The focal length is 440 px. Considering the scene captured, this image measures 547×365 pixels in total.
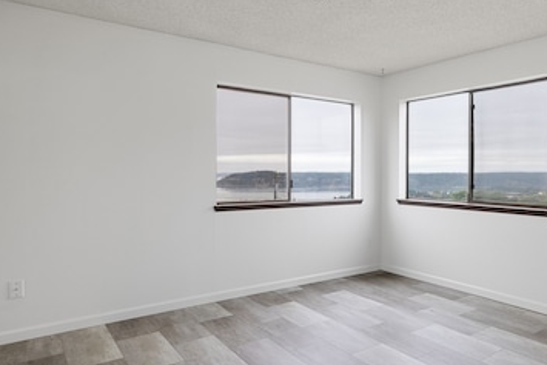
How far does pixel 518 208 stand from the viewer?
3770mm

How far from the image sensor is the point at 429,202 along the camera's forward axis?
478 cm

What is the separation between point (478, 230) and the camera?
418 centimetres

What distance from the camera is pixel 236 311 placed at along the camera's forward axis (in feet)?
13.5

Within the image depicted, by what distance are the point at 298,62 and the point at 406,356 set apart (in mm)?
3236

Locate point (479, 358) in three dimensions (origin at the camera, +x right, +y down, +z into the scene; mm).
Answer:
(1399, 1195, 2820)

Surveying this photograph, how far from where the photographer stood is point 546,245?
11.6 feet

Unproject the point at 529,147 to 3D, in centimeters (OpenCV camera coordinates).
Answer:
(243, -34, 384)

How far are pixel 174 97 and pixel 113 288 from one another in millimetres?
1714

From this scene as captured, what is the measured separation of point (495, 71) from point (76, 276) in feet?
13.4

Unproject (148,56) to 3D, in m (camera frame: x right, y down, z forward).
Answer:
(-1.04, -1.10, 4.12)

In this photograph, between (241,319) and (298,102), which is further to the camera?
(298,102)

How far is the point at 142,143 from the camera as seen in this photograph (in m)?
4.11

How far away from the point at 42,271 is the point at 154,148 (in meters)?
1.26

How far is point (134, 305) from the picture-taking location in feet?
13.4

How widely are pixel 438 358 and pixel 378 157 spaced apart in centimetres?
301

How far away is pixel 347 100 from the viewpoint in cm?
524

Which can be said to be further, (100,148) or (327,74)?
(327,74)

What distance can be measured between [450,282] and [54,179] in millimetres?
3762

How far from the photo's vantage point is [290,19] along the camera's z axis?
3.57m
